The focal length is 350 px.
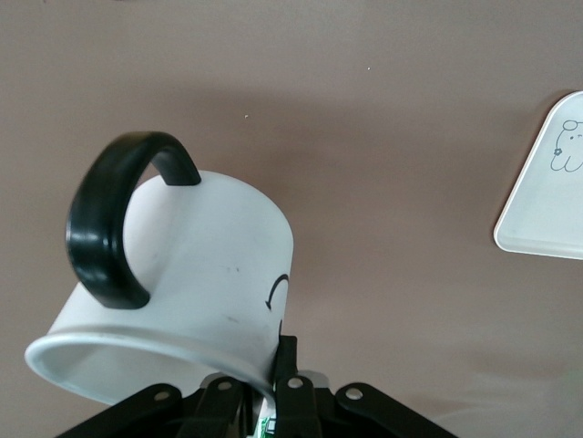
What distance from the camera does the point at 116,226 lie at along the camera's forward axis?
93 mm

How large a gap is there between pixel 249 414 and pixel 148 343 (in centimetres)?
4.8

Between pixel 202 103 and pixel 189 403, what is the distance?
352mm

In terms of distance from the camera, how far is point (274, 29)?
36.6 cm

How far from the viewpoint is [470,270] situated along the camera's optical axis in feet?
1.723

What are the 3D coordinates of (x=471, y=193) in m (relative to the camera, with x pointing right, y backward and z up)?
(0.234, -0.464, 0.038)

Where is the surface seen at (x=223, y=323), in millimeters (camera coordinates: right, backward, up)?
(-24, -121, -35)

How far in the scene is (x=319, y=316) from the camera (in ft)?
1.836

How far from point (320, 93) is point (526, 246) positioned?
36.7cm

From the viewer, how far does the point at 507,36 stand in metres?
0.375

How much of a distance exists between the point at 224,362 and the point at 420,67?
0.384 metres

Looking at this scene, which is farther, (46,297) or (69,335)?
(46,297)

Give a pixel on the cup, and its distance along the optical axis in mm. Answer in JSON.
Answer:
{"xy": [200, 274], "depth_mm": 125}

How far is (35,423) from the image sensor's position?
67.9 centimetres

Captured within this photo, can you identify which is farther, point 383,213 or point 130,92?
point 383,213

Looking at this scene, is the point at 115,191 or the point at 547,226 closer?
the point at 115,191

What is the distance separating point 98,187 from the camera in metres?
0.095

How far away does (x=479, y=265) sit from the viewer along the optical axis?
521mm
